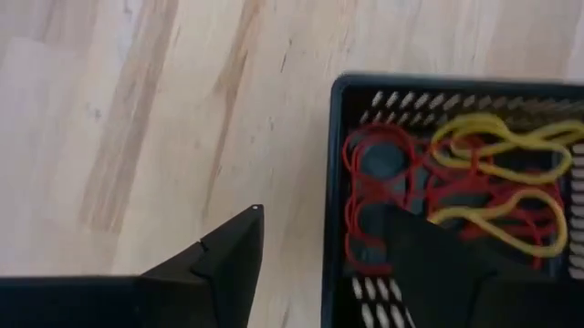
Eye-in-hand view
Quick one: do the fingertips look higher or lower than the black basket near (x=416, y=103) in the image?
In the image, the fingertips appear lower than the black basket near (x=416, y=103).

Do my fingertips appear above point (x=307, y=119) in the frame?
No.

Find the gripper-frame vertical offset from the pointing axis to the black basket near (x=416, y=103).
In the end effector's frame, the vertical correction needed to align with the black basket near (x=416, y=103) is 35 millimeters up.

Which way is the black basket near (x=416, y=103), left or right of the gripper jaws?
The black basket near (x=416, y=103)? right.

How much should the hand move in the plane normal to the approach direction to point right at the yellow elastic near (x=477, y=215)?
It's 91 millimeters right and 27 millimeters down in the gripper's frame.

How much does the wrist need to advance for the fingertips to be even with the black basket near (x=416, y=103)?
About 41 millimeters.

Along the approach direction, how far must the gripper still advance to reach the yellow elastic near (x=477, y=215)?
47 millimeters more.

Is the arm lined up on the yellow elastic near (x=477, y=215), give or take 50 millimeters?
no

